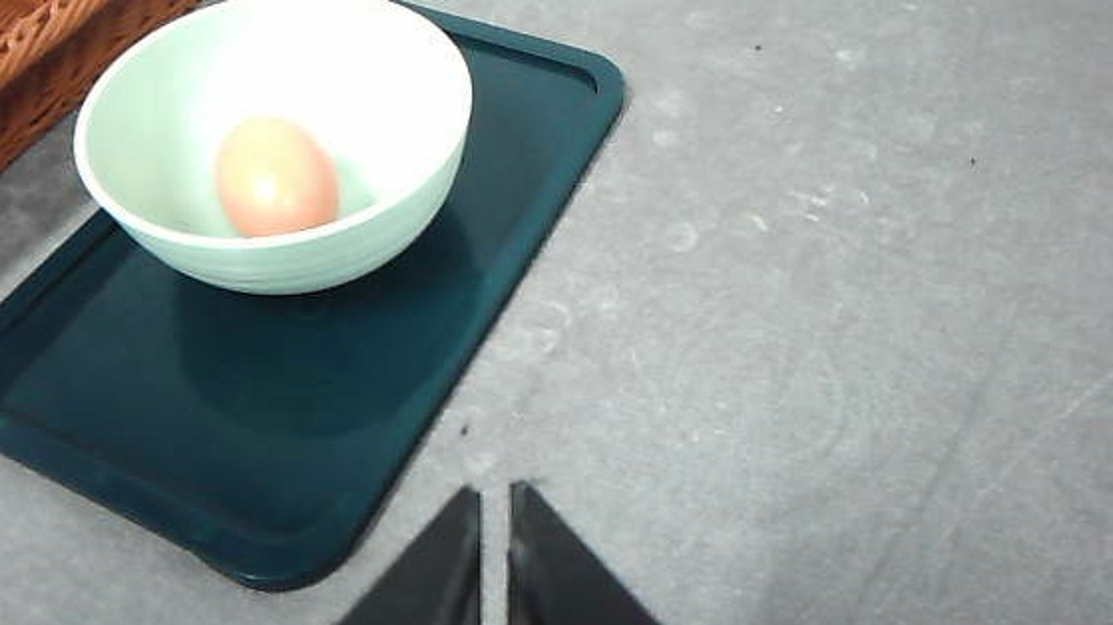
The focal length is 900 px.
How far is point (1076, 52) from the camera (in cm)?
40.8
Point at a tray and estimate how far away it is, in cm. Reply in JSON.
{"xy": [247, 424], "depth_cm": 29.8}
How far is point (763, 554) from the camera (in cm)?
27.0
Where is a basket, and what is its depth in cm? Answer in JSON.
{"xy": [4, 56], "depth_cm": 33.0}
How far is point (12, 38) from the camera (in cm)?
33.3
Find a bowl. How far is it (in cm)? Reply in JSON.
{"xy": [353, 66], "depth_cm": 34.2}
